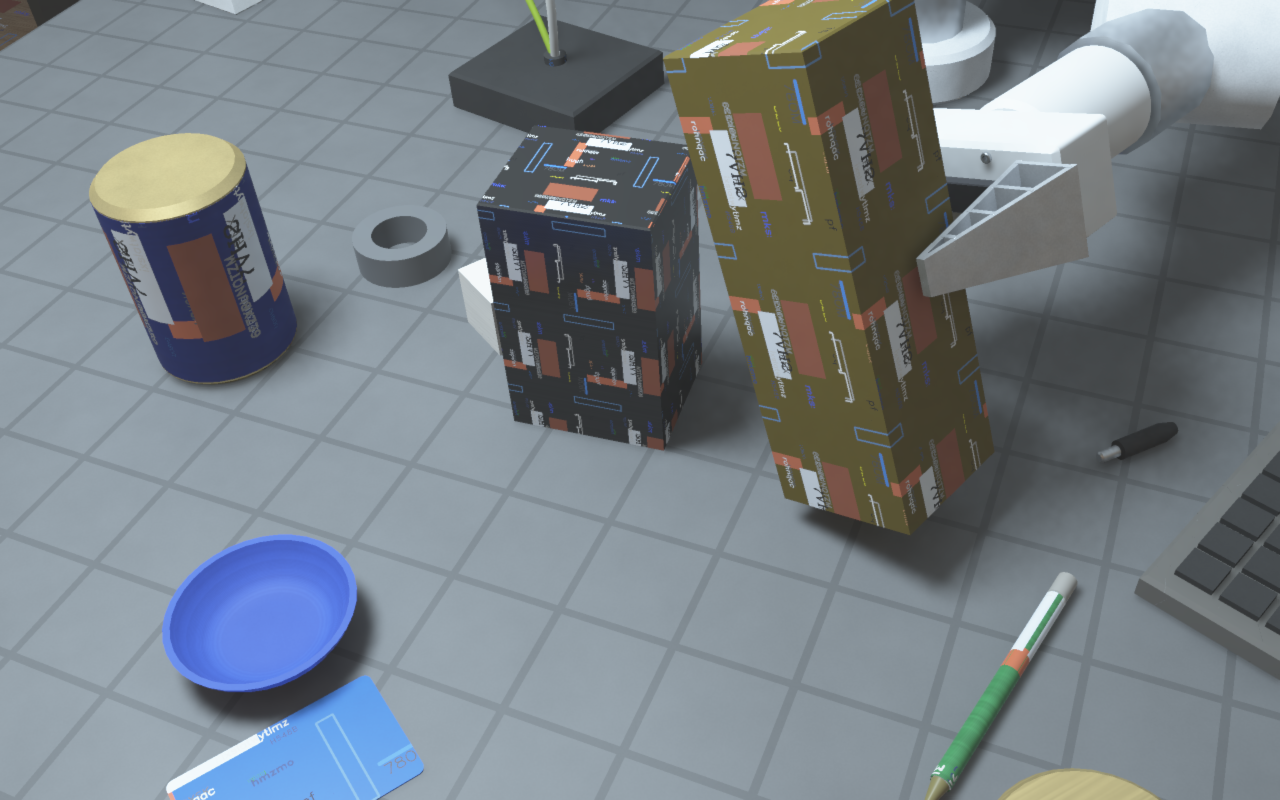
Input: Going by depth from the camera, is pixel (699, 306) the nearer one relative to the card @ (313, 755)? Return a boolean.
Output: False
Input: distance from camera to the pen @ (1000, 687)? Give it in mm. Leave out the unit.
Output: 477
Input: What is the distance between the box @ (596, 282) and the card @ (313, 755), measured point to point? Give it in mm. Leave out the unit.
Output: 224
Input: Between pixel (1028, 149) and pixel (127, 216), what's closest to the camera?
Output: pixel (1028, 149)
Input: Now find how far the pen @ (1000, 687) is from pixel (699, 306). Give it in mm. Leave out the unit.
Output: 231
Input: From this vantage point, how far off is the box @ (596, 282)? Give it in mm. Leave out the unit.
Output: 531
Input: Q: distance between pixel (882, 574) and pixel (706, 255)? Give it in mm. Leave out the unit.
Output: 242
